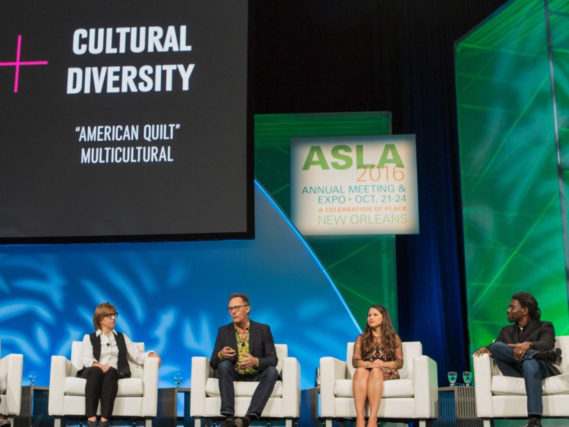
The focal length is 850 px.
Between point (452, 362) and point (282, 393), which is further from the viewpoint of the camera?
point (452, 362)

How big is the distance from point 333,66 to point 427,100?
850mm

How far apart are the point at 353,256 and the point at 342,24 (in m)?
2.02

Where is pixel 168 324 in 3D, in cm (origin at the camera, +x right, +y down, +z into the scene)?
(-83, 79, 600)

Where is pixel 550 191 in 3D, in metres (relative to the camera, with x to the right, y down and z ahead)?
(1.72, -0.14, 5.56)

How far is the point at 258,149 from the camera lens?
7.08 metres

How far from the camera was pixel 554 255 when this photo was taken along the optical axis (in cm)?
551

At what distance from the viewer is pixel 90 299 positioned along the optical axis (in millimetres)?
5985

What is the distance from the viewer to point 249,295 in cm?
608

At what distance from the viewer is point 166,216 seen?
18.5 feet

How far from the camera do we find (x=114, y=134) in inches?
227

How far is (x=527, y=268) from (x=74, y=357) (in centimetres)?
310

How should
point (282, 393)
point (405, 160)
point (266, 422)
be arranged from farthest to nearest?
point (405, 160), point (266, 422), point (282, 393)

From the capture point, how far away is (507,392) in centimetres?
463

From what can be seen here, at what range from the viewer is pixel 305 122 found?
7.09 m

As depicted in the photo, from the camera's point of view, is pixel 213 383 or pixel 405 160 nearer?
pixel 213 383

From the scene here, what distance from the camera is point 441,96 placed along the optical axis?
278 inches

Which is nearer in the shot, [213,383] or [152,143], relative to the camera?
[213,383]

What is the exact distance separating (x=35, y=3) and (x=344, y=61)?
2615 millimetres

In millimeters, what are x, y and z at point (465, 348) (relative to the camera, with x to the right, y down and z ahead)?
(1404, 1052, 6672)

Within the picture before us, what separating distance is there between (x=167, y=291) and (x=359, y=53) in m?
2.71

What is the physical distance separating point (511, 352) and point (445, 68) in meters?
3.17

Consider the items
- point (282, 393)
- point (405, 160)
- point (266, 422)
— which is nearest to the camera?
point (282, 393)
